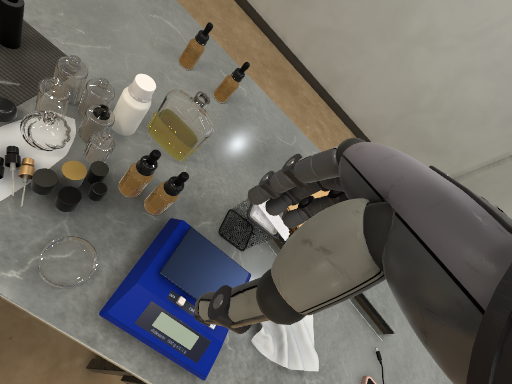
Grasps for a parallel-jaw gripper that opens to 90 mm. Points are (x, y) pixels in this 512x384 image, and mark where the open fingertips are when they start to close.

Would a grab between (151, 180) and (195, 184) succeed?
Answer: Yes

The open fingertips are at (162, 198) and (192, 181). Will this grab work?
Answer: Yes

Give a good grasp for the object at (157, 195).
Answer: [[167, 175], [180, 197]]

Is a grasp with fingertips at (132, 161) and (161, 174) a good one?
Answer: Yes

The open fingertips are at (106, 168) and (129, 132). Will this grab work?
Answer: No

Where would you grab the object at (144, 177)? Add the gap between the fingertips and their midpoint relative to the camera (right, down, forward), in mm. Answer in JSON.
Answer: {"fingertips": [[132, 153], [163, 176]], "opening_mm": 49, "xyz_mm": [-145, -37, 394]}

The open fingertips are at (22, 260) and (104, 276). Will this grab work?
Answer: Yes

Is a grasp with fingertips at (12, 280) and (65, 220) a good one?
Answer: No

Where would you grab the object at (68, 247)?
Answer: [[33, 246], [100, 279]]

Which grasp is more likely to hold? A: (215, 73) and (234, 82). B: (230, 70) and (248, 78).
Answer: B

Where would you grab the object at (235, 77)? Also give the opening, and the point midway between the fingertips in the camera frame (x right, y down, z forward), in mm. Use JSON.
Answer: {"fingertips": [[232, 69], [246, 78]], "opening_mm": 36, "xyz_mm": [-35, -247, 614]}

